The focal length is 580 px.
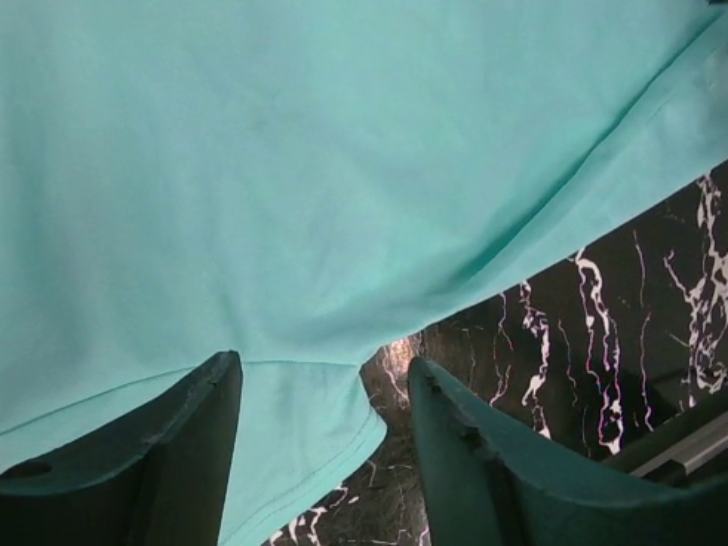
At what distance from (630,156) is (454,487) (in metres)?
0.32

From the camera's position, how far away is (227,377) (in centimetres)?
13.4

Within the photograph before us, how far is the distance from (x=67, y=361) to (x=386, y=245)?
0.16 meters

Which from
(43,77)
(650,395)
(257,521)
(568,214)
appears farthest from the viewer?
(650,395)

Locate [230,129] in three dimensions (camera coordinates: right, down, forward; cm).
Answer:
(-5.8, -6.2, 25.2)

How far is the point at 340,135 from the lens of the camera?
0.28 metres

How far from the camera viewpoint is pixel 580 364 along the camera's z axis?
37.9cm

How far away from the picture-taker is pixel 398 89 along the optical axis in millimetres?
291

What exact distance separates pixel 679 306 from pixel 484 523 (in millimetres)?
400

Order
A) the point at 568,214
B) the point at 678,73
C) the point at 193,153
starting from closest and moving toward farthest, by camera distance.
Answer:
the point at 193,153 < the point at 568,214 < the point at 678,73

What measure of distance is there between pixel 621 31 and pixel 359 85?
0.614 feet

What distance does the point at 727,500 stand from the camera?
0.127 ft

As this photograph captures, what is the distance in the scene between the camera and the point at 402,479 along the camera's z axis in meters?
0.32

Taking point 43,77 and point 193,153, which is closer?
point 43,77

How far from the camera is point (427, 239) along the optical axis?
0.31 m

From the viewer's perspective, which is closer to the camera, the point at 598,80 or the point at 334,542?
the point at 334,542

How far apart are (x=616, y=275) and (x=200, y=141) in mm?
279

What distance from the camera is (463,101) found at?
0.31 meters

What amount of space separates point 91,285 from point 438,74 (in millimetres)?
197

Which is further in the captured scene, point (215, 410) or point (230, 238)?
point (230, 238)

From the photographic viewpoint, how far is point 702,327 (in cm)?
43.8

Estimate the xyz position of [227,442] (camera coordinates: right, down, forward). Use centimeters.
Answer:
(-3.3, 4.1, 13.7)

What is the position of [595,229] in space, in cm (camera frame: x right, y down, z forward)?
(14.1, -2.6, 36.2)
